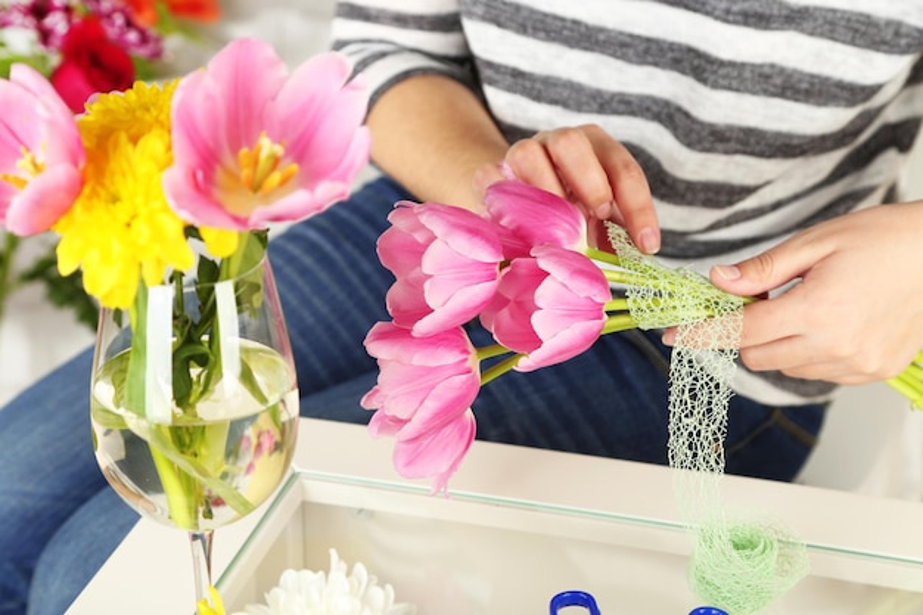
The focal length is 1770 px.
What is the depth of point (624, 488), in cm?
97.4
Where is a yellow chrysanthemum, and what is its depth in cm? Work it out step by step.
Location: (123, 198)
Opposite edges: (114, 307), (137, 83)
Size in pixels = sqrt((137 - 114)**2 + (307 - 83)**2) = 225 px
Physical size ~ 8.5 cm
Distance = focal length * physical size / size in pixels = 1770 * 8.5 / 225 = 66.9 cm
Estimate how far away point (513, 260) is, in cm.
80.7
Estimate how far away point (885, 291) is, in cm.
92.8
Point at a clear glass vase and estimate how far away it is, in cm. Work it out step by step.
Location: (195, 400)
Opposite edges: (198, 598), (207, 261)
Size in pixels = sqrt((207 - 198)**2 + (598 - 261)**2) = 337 px
Physical size ~ 14.0 cm
Distance = focal length * physical size / size in pixels = 1770 * 14.0 / 337 = 73.5 cm
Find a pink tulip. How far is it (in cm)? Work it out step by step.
Location: (264, 137)
Opposite edges: (164, 182), (366, 93)
Size in pixels = sqrt((366 - 164)**2 + (182 - 93)**2) = 221 px
Physical size ~ 8.5 cm
Distance = focal length * physical size / size in pixels = 1770 * 8.5 / 221 = 68.1 cm
